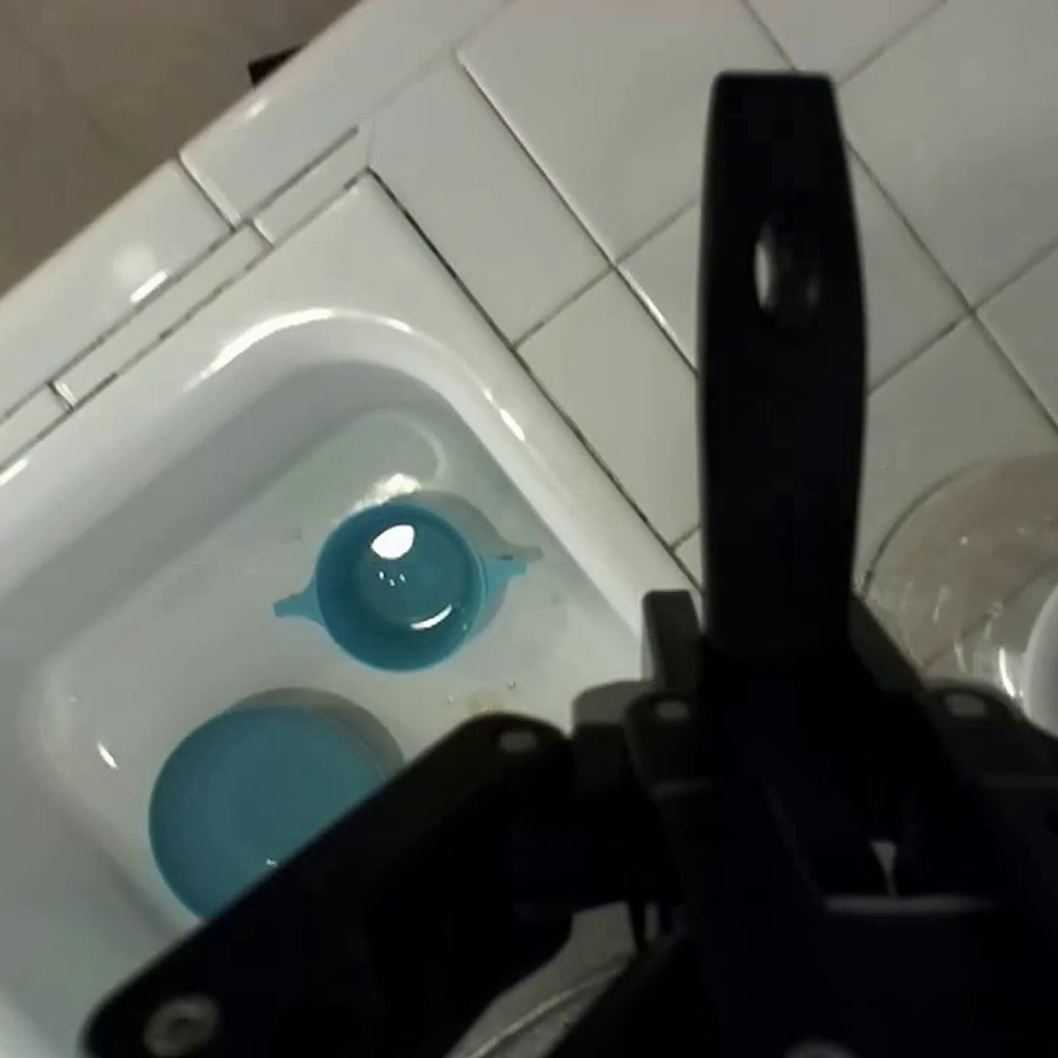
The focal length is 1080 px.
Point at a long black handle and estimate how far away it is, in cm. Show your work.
Position in the image: (778, 288)
Edge pixels: (701, 367), (864, 367)
Apparent size = 864 - 701 = 163 px
Physical size ~ 2.0 cm
Depth = focal length * physical size / apparent size = 1080 * 2.0 / 163 = 13.3 cm
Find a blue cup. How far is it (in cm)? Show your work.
Position in the image: (413, 575)
Edge pixels: (350, 654), (465, 503)
Apparent size = sqrt((465 - 350)**2 + (654 - 503)**2) = 190 px
Physical size ~ 11.0 cm
Depth = focal length * physical size / apparent size = 1080 * 11.0 / 190 = 62.5 cm
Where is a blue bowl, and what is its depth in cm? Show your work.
Position in the image: (275, 769)
Edge pixels: (156, 862), (334, 720)
Apparent size = sqrt((334 - 156)**2 + (862 - 720)**2) = 228 px
Physical size ~ 13.4 cm
Depth = focal length * physical size / apparent size = 1080 * 13.4 / 228 = 63.5 cm
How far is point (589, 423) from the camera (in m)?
0.47
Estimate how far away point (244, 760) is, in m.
0.67
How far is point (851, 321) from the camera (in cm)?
13.5
